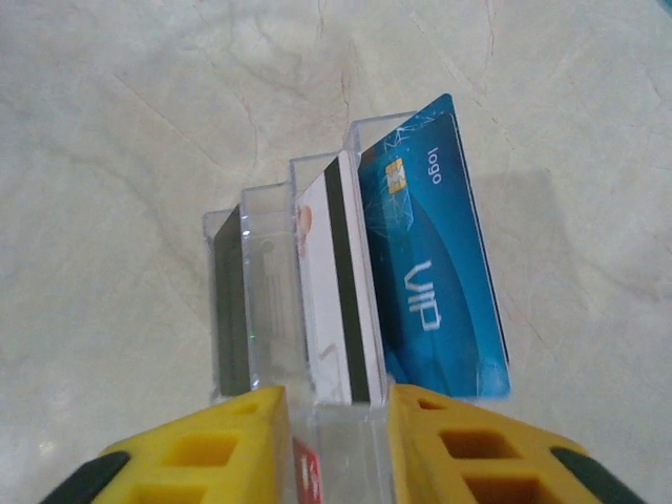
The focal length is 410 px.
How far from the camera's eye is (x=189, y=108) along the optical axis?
258 mm

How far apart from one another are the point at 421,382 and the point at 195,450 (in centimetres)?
7.7

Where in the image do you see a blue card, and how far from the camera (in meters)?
(436, 263), 0.127 meters

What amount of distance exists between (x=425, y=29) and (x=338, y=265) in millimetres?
203

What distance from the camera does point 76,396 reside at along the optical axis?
0.215m

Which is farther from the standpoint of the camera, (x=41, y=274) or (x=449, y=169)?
(x=41, y=274)

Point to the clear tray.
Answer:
[268, 273]

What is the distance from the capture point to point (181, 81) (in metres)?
0.264

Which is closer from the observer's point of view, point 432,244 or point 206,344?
point 432,244

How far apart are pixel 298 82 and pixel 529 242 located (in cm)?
17.0

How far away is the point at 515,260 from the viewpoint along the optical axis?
8.96 inches

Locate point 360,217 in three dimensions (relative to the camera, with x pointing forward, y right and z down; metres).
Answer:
(0.138, 0.010, -0.012)

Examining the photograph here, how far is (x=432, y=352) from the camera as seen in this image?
0.413 ft

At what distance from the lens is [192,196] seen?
242 mm

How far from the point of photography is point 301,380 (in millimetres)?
212

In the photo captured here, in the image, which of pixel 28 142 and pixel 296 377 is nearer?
pixel 296 377

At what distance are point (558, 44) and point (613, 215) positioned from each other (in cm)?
11.8

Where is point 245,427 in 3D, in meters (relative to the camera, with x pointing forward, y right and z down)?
(0.072, -0.015, 0.030)

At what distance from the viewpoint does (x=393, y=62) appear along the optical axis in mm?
263
